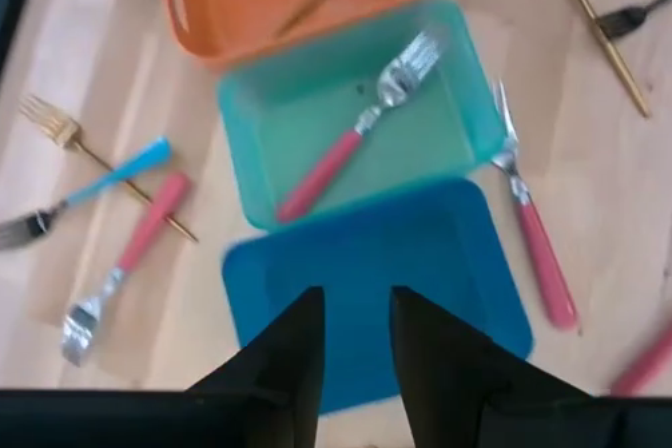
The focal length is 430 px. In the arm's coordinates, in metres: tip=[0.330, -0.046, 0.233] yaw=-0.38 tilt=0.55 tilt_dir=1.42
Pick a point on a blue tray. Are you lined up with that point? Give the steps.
Blue tray: at (378, 290)
Where the gripper would land: (370, 305)
Gap right in the image ≈ 0.007 m
Gap up in the image ≈ 0.012 m
Image right, in the arm's axes = (cos(yaw), sin(yaw)) = (cos(-0.38), sin(-0.38)) = (0.929, -0.371)
Image up, in the arm's axes = (-sin(yaw), cos(yaw)) = (0.371, 0.929)
Move = gap right · image right + gap up · image up = 0.007 · (0.929, -0.371) + 0.012 · (0.371, 0.929) = (0.011, 0.009) m
New position = tip + move = (0.330, -0.046) + (0.011, 0.009) = (0.341, -0.037) m
Distance to move = √(0.011² + 0.009²) = 0.014 m
Lined up (within 0.02 m)? 0.014 < 0.02, so yes
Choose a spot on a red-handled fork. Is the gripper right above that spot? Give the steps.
Red-handled fork: at (352, 143)
Where the gripper would land: (370, 305)
Gap right in the image ≈ -0.011 m
Gap up in the image ≈ 0.131 m
Image right, in the arm's axes = (cos(yaw), sin(yaw)) = (cos(-0.38), sin(-0.38)) = (0.929, -0.371)
Image up, in the arm's axes = (-sin(yaw), cos(yaw)) = (0.371, 0.929)
Move = gap right · image right + gap up · image up = -0.011 · (0.929, -0.371) + 0.131 · (0.371, 0.929) = (0.038, 0.126) m
New position = tip + move = (0.330, -0.046) + (0.038, 0.126) = (0.368, 0.080) m
Distance to move = √(0.038² + 0.126²) = 0.132 m
Lined up (within 0.02 m)? 0.132 ≥ 0.02, so no
